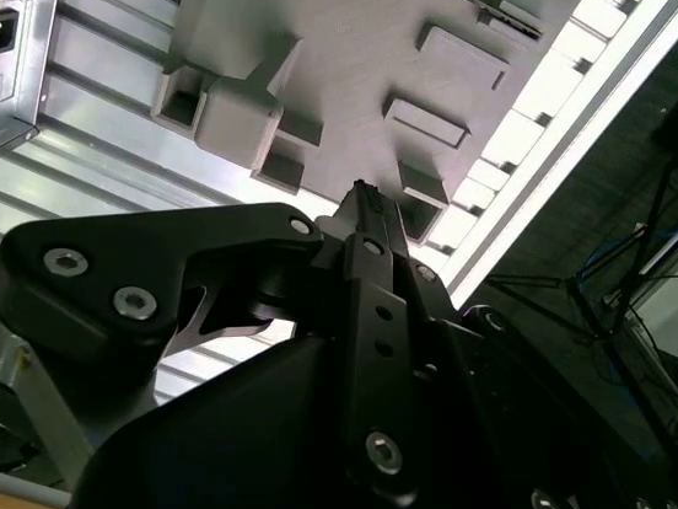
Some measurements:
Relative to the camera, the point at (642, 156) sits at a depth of 1185 millimeters.
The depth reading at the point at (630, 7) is 290 millimeters.
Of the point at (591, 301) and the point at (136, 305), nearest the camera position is the point at (136, 305).
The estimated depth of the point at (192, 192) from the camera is 367 millimeters.
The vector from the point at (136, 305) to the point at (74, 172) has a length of 338 millimeters.
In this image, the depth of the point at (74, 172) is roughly 360 millimeters.
